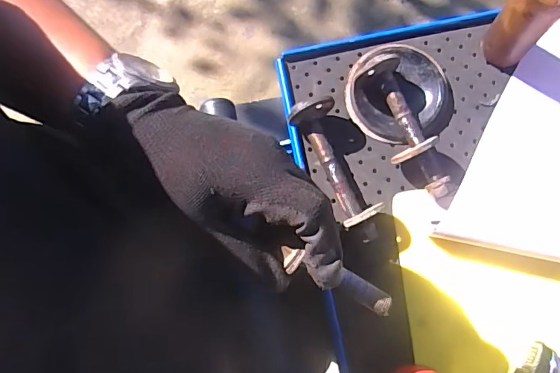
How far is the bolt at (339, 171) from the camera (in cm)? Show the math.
Edge pixels: (302, 101), (374, 238)
Real size ≈ 13.9 cm
Apparent size = √((374 - 302)² + (238 - 101)²) = 155 px
Focal length ≈ 450 px
Distance = focal length × real size / apparent size = 450 × 13.9 / 155 = 40.4 cm
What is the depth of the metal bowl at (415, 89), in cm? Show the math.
Edge pixels: (344, 94), (453, 94)
Real size ≈ 10.4 cm
Apparent size = 453 - 344 = 109 px
Distance = focal length × real size / apparent size = 450 × 10.4 / 109 = 42.9 cm
